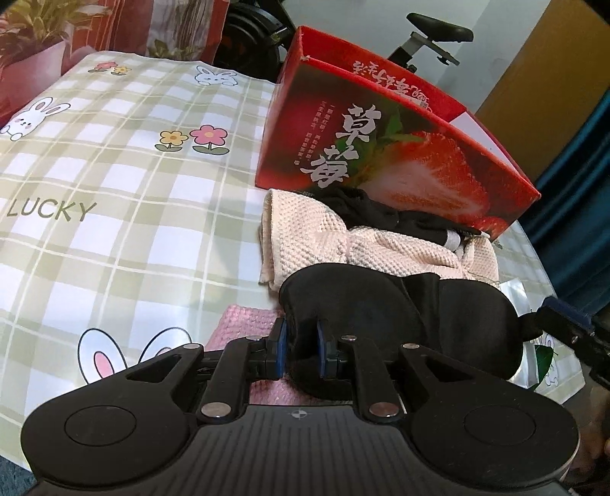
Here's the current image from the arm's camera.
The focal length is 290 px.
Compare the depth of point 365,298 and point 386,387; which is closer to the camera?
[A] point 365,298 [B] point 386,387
[B] point 386,387

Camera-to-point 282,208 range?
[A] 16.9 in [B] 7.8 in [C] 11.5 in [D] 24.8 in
[B] 7.8 in

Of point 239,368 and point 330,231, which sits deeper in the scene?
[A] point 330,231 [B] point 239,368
[A] point 330,231

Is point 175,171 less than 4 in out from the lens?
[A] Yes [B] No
[B] No

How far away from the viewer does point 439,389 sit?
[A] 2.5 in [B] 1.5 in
[A] 2.5 in

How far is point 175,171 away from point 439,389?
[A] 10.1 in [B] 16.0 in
[A] 10.1 in

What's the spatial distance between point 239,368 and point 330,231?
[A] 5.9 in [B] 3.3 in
[A] 5.9 in

